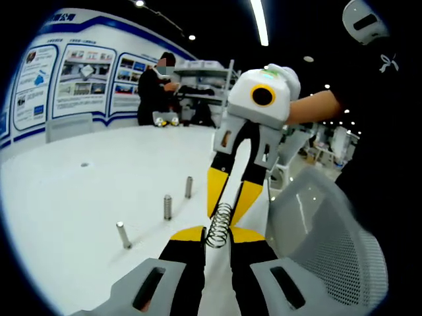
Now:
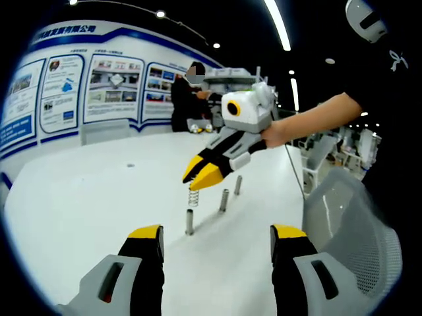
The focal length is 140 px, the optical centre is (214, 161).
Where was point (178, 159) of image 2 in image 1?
[133, 156]
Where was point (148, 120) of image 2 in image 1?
[116, 113]
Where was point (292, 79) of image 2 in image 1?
hidden
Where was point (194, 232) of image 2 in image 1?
[133, 245]
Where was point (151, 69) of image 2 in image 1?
[123, 60]
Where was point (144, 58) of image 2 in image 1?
[117, 48]
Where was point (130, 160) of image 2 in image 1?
[86, 158]
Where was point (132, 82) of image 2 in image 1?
[102, 73]
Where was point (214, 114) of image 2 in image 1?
[183, 107]
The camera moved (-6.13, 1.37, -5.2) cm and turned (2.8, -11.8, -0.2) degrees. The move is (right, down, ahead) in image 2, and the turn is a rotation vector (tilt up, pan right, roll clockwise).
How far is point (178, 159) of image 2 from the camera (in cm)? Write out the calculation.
In image 1: (133, 156)
Lens distortion: too large to triangulate
Estimated depth ≈ 61.8 cm
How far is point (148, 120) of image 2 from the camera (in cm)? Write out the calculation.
In image 1: (116, 113)
Lens distortion: too large to triangulate
Estimated depth ≈ 219.2 cm
